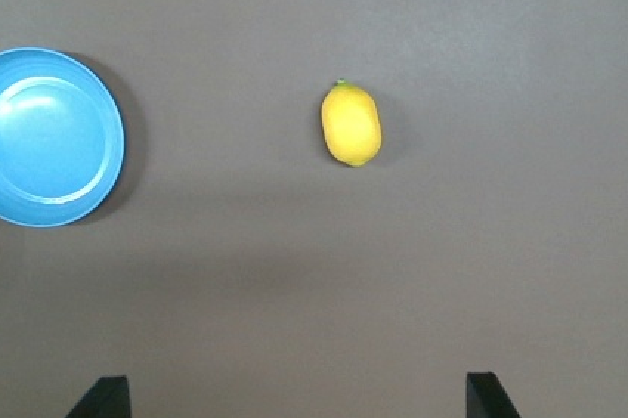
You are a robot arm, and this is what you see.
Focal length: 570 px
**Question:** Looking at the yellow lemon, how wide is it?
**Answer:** 5.7 cm

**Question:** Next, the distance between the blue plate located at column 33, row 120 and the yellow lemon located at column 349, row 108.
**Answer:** 35.9 cm

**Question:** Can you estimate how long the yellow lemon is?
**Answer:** 9.2 cm

